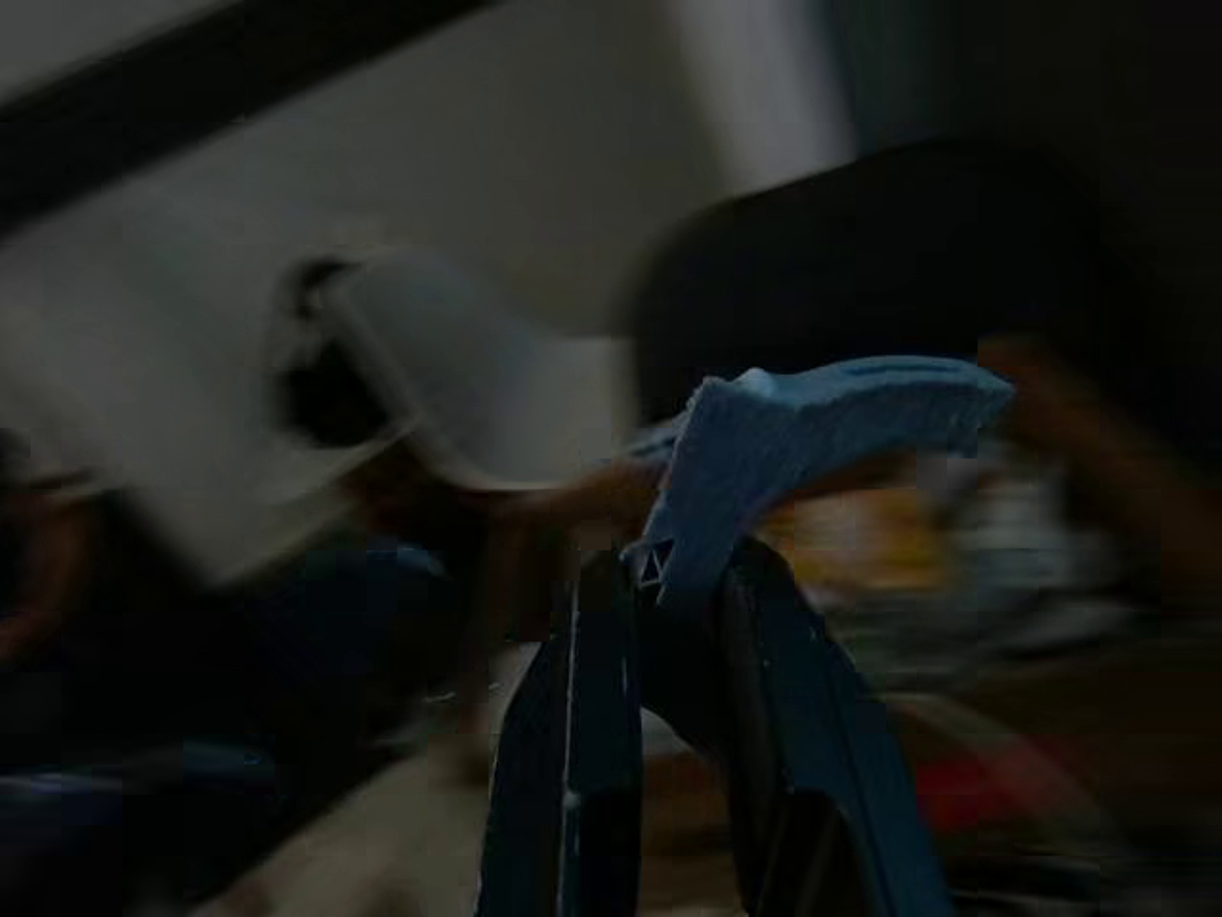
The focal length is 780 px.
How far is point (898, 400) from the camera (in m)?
0.094
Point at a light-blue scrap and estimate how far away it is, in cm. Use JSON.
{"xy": [820, 428], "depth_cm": 9.0}
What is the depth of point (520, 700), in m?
0.082
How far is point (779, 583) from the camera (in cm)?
8.7
